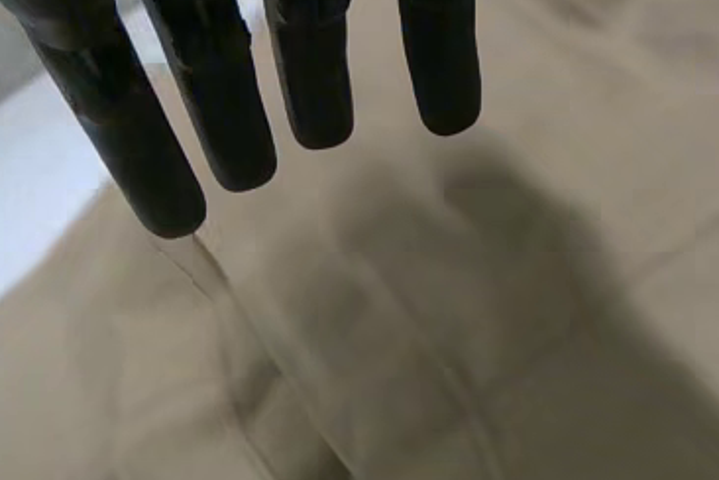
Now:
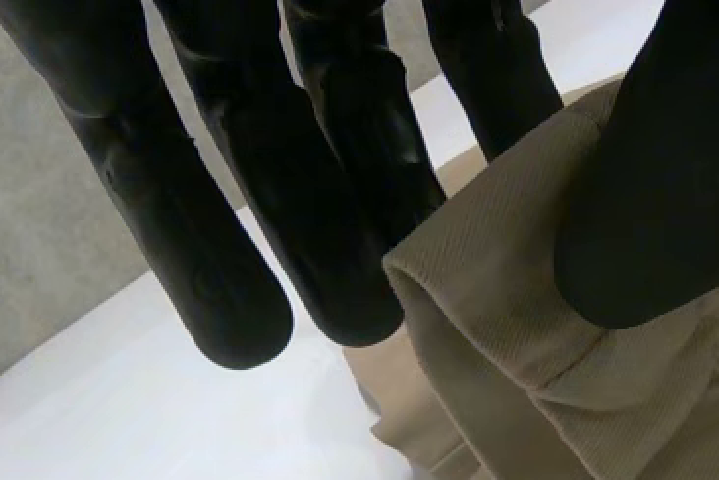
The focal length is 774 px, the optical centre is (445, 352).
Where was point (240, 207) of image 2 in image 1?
hidden
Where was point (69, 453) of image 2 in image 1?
out of view
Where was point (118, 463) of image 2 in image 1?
out of view
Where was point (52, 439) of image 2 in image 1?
out of view
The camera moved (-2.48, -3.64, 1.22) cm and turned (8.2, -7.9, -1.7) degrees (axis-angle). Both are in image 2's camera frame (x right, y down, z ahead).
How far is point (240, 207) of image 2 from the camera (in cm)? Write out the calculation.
Same point in image 1: hidden, so can't triangulate
Depth by eye ~ 73.7 cm
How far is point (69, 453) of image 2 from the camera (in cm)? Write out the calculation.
Same point in image 1: out of view, so can't triangulate
Depth by eye ~ 49.6 cm
